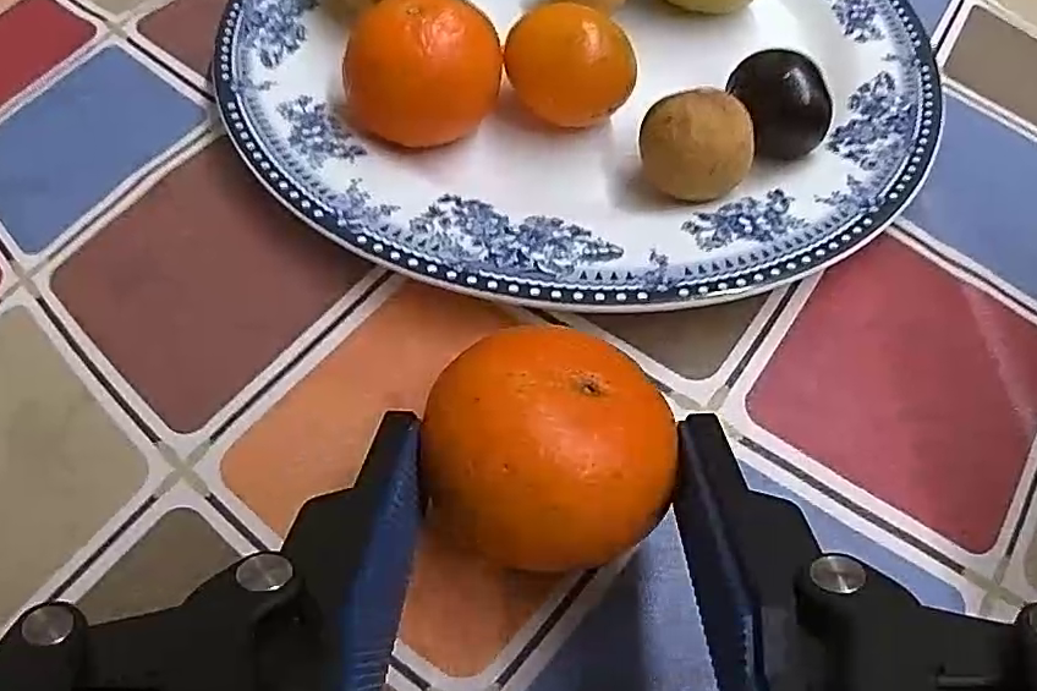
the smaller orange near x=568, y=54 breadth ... 3.3 cm.
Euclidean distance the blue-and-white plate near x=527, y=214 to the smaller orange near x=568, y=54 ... 4.1 cm.
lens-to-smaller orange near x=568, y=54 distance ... 17.8 cm.
